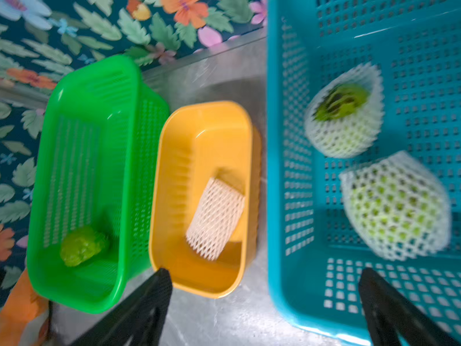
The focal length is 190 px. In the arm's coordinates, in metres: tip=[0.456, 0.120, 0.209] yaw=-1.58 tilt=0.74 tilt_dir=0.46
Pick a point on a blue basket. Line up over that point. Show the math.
Blue basket: at (423, 60)
Spot straight below the gripper: (310, 235)
Gap right in the image ≈ 0.143 m
Gap up in the image ≈ 0.201 m
Image right, in the arm's axes = (cos(yaw), sin(yaw)) = (cos(-1.58), sin(-1.58)) = (-0.009, -1.000)
Image up, in the arm's axes = (-sin(yaw), cos(yaw)) = (1.000, -0.009)
Move = gap right · image right + gap up · image up = 0.143 · (-0.009, -1.000) + 0.201 · (1.000, -0.009) = (0.200, -0.145) m
Target = tip + move = (0.456, 0.120) + (0.200, -0.145) = (0.656, -0.025) m
Length of the move = √(0.200² + (-0.145)²) = 0.247 m
Lined up already (within 0.02 m)? 0.247 ≥ 0.02, so no
